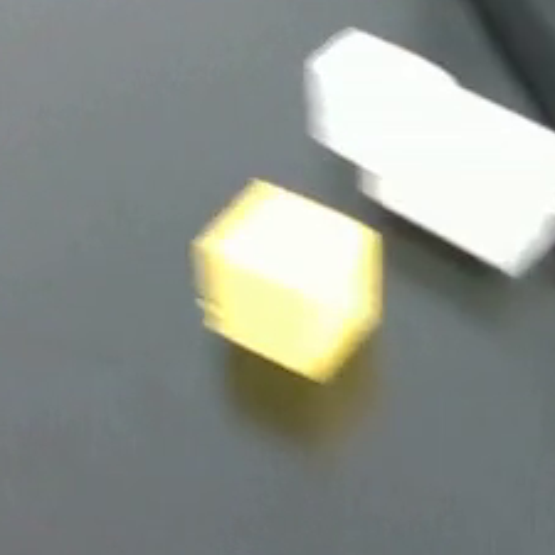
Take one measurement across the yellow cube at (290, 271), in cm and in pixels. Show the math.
Actual span ≈ 5.0 cm
Edges: (254, 350), (322, 205)
Span in pixels = √((322 − 254)² + (350 − 205)²) = 160 px
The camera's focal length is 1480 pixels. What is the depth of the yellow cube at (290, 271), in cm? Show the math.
Distance = focal length × actual span / span in pixels = 1480 × 5.0 / 160 = 46.2 cm
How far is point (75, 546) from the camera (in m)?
0.408
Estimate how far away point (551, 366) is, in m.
0.463
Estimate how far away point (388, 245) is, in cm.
50.6
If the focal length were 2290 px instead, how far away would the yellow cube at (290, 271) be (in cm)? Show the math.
Distance = focal length × actual span / span in pixels = 2290 × 5.0 / 160 = 71.6 cm
